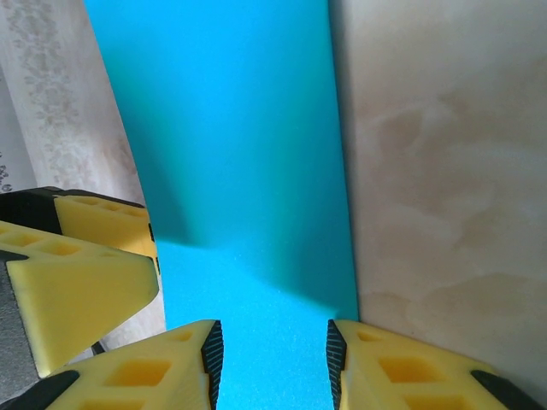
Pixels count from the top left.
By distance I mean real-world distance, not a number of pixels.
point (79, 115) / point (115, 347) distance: 11 in
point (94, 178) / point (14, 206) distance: 5 in
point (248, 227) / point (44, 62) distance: 12 in
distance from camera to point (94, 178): 10 in
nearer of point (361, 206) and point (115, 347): Point (361, 206)
